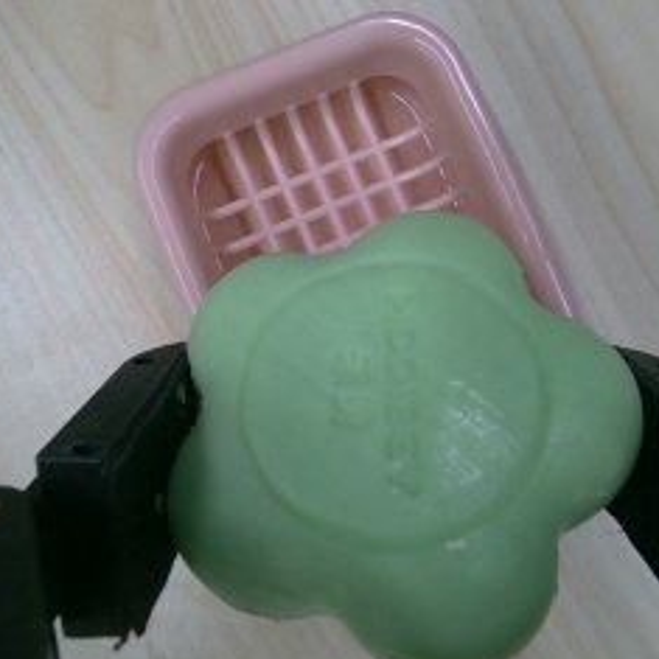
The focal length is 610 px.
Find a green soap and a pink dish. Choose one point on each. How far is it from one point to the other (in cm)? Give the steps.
Green soap: pixel (416, 436), depth ≈ 7.1 cm
Pink dish: pixel (337, 136), depth ≈ 16.1 cm
Offset in the image plane ≈ 6.5 cm
Depth offset = 16.1 - 7.1 = 9.0 cm
Straight-line distance = sqrt(offset in the image plane^2 + depth offset^2) = sqrt(6.5^2 + 9.0^2) = 11.1 cm
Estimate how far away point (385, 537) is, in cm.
6.9
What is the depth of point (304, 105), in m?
0.157
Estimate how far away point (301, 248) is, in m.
0.162
